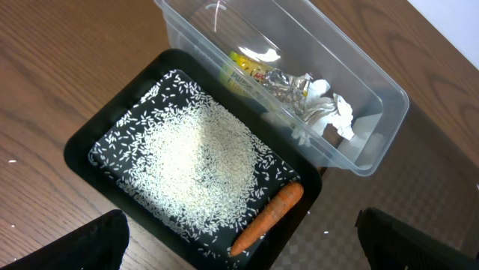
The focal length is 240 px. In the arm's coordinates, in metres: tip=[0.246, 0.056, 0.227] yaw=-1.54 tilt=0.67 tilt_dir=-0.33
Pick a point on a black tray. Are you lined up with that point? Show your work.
Black tray: pixel (174, 59)
Where the gripper would land if lowered straight down: (192, 189)
Gap right in the image ≈ -0.031 m
Gap up in the image ≈ 0.169 m
Image right, in the arm's axes = (cos(yaw), sin(yaw)) = (cos(-1.54), sin(-1.54)) = (0.031, -1.000)
Image up, in the arm's axes = (-sin(yaw), cos(yaw)) = (1.000, 0.031)
Move = gap right · image right + gap up · image up = -0.031 · (0.031, -1.000) + 0.169 · (1.000, 0.031) = (0.168, 0.036) m
Goal = tip + move = (0.246, 0.056) + (0.168, 0.036) = (0.414, 0.092) m
Length of the move = √(0.168² + 0.036²) = 0.172 m
Lined up (within 0.02 m)? 0.172 ≥ 0.02, so no
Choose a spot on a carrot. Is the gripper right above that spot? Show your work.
Carrot: pixel (287, 198)
Where the gripper would land if lowered straight down: (192, 189)
Gap right in the image ≈ 0.122 m
Gap up in the image ≈ -0.011 m
Image right, in the arm's axes = (cos(yaw), sin(yaw)) = (cos(-1.54), sin(-1.54)) = (0.031, -1.000)
Image up, in the arm's axes = (-sin(yaw), cos(yaw)) = (1.000, 0.031)
Move = gap right · image right + gap up · image up = 0.122 · (0.031, -1.000) + (-0.011) · (1.000, 0.031) = (-0.007, -0.122) m
Goal = tip + move = (0.246, 0.056) + (-0.007, -0.122) = (0.239, -0.066) m
Length of the move = √((-0.007)² + (-0.122)²) = 0.122 m
Lined up (within 0.02 m)? 0.122 ≥ 0.02, so no
